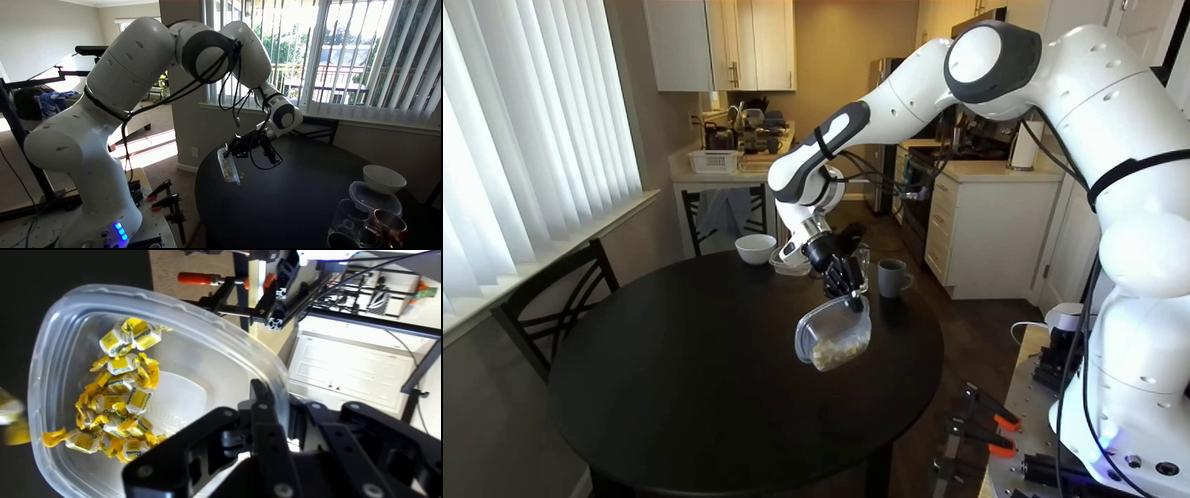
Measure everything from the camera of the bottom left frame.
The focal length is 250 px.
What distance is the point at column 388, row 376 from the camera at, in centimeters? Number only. 383.5
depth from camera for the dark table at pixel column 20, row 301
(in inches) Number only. 8.9
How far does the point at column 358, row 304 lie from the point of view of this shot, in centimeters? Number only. 305.8
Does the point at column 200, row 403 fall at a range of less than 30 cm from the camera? Yes
